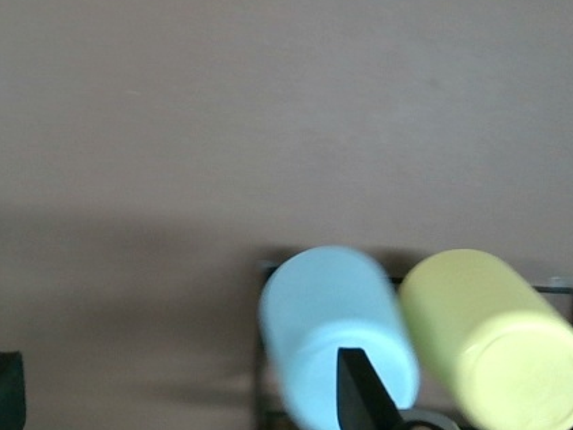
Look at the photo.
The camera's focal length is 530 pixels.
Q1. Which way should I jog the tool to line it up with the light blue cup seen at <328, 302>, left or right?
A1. Right

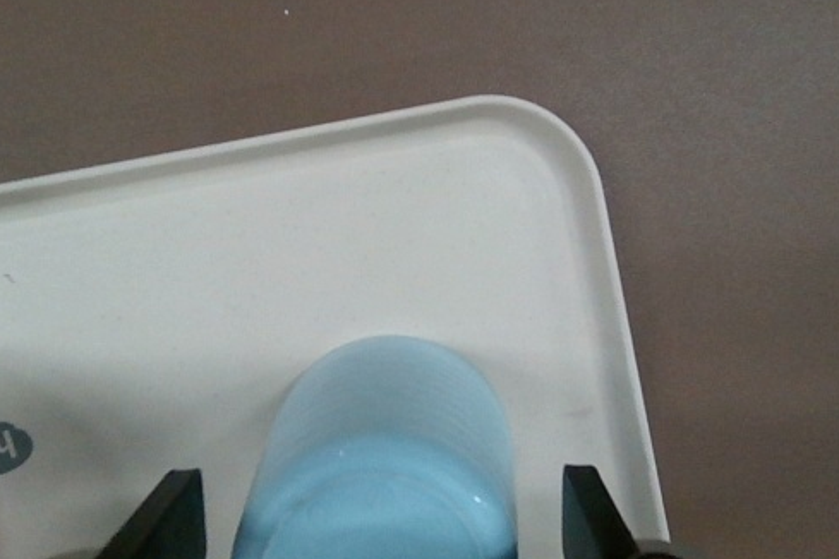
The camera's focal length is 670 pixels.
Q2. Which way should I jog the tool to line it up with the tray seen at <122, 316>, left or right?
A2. Left

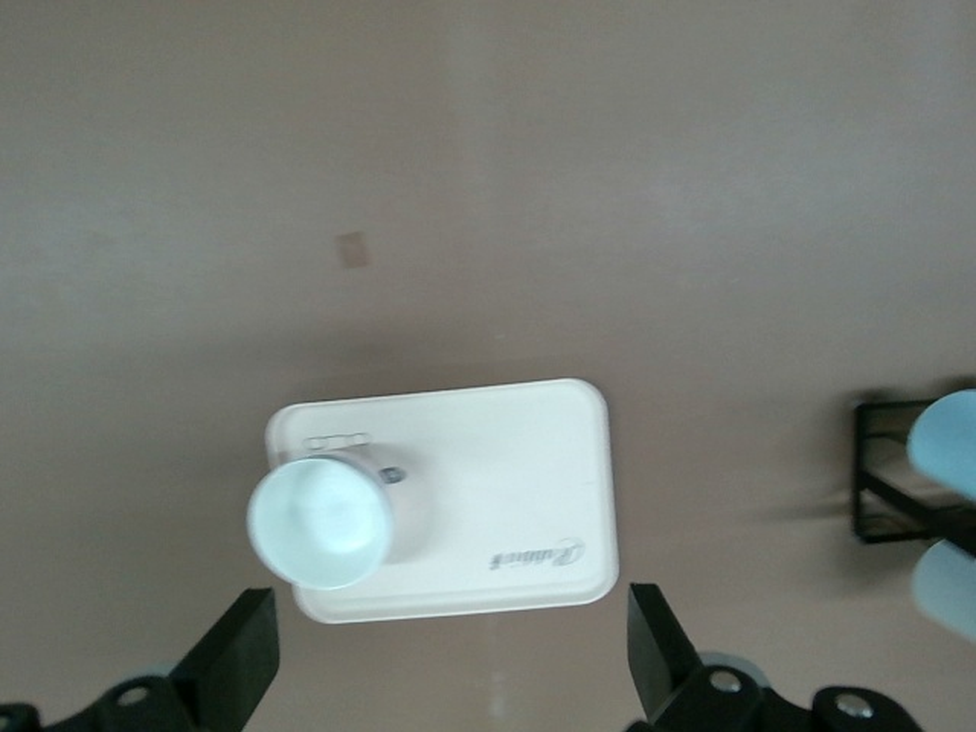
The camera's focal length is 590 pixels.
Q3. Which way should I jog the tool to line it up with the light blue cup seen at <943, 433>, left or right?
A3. Right

